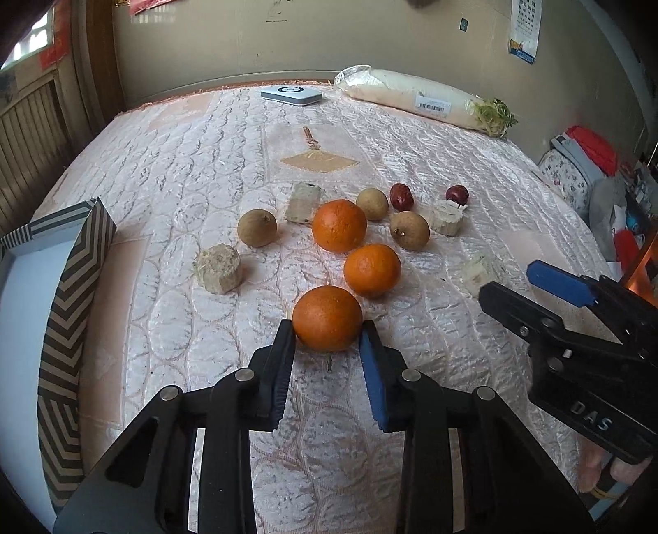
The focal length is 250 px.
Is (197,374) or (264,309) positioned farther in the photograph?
(264,309)

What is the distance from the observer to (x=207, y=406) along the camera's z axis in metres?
0.066

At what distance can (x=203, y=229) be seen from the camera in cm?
16.7

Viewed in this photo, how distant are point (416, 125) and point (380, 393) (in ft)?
1.240

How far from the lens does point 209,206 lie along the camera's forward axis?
0.182m

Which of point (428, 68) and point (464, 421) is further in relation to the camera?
point (428, 68)

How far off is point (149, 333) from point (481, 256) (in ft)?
0.712

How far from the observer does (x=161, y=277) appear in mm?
141

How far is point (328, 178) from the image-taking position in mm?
213

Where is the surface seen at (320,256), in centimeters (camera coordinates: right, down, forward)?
(-0.3, -0.8, 16.2)

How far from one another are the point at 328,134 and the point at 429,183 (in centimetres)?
13.0

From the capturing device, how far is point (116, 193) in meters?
0.188

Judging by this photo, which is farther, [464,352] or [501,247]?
[501,247]

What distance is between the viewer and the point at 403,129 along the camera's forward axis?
0.304 metres

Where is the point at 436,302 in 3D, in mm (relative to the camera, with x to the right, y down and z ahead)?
(70, 21, 149)

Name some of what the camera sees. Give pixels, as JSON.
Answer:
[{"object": "striped tray", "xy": [70, 288]}]

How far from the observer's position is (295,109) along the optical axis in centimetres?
31.5

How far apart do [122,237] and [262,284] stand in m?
0.131
